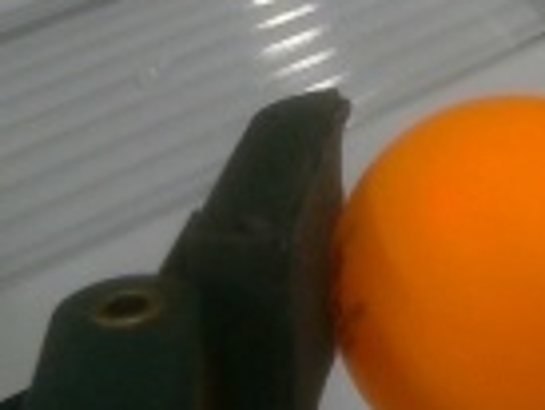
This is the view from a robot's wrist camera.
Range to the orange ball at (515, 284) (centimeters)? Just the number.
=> 7.0
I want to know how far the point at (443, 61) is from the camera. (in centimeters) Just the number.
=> 24.6
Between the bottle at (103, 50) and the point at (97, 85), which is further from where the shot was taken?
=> no bottle visible
